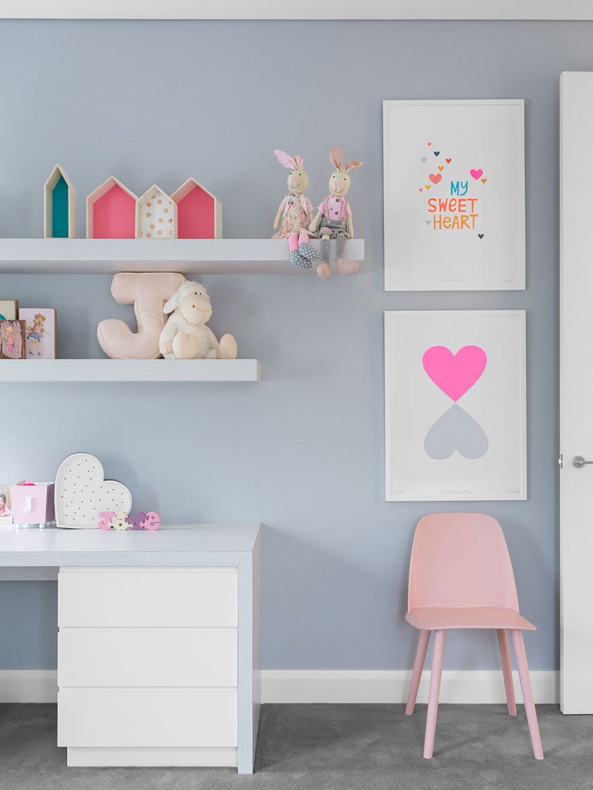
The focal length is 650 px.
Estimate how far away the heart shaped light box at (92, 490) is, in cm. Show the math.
Endpoints: (54, 492), (130, 493)
True size ≈ 28.9 cm
Apparent size = √((130 - 54)² + (493 - 492)²) = 76 px
Distance from the camera = focal length · true size / apparent size = 650 · 28.9 / 76 = 247.2 cm
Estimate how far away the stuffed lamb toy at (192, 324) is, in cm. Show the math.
Endpoints: (158, 344), (237, 344)
True size ≈ 28.3 cm
Apparent size = 237 - 158 = 79 px
Distance from the camera = focal length · true size / apparent size = 650 · 28.3 / 79 = 232.8 cm
